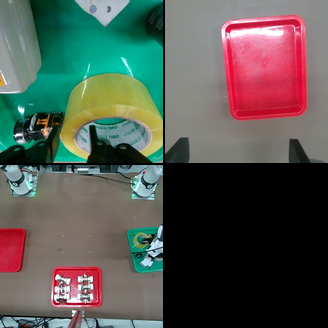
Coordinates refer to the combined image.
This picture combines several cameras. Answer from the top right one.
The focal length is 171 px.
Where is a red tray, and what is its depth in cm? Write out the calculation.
Location: (263, 66)
Opposite edges: (262, 17), (269, 117)
Size in pixels = √((269 − 262)² + (117 − 17)²) = 100 px
Actual size ≈ 33.0 cm
Depth = focal length × actual size ÷ size in pixels = 171 × 33.0 ÷ 100 = 56.4 cm
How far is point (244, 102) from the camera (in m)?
0.606
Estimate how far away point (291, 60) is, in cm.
58.0
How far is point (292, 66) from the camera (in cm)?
58.3
